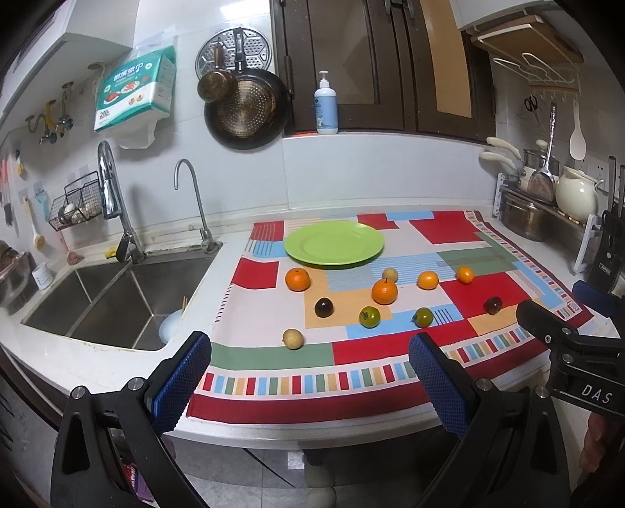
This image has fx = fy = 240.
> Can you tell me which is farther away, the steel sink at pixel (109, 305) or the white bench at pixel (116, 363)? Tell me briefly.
It would be the steel sink.
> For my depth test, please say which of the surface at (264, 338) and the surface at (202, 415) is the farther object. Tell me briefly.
It would be the surface at (264, 338).
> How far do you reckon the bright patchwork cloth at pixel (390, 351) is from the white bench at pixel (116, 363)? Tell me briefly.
Around 40.2 cm.
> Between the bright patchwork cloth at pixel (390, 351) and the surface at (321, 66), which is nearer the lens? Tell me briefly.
The bright patchwork cloth at pixel (390, 351) is in front.
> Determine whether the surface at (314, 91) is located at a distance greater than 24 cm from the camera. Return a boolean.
True
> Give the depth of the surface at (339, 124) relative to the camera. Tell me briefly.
The depth is 60.2 cm.
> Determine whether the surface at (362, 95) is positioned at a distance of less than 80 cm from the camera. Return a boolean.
True
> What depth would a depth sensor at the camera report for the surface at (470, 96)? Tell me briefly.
It's about 53.1 cm away.
